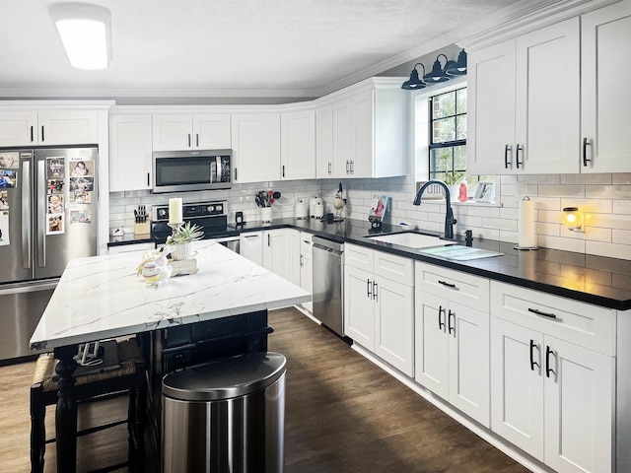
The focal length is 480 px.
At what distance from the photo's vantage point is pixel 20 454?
2631 millimetres

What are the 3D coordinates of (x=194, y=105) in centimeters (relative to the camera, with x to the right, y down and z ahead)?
(-128, -138, 508)

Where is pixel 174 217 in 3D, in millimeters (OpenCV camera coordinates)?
(-794, -108, 2691)

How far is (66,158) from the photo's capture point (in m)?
4.20

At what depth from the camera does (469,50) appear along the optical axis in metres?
3.05

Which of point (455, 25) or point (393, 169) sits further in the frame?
point (393, 169)

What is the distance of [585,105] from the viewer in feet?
7.76

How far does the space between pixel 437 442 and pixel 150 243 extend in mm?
3289

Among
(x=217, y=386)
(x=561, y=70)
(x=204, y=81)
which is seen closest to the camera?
(x=217, y=386)

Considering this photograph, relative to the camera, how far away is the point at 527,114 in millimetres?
2688

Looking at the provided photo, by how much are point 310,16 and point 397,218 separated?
2.06 m

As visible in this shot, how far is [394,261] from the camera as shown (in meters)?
3.30

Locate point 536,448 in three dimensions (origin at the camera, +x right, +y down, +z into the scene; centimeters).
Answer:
(105, 101, 228)

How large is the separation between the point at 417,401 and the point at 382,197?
2087 millimetres

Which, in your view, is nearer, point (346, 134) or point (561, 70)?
point (561, 70)

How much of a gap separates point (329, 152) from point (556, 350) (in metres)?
3.32

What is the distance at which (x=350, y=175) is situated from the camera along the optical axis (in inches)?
181

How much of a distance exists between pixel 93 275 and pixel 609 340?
259cm

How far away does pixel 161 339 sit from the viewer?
2.12 metres

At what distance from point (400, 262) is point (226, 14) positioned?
1936 mm

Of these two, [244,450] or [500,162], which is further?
[500,162]

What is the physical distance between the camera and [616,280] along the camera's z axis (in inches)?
84.4

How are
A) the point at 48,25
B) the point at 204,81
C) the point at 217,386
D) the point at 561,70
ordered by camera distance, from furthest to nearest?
the point at 204,81, the point at 48,25, the point at 561,70, the point at 217,386
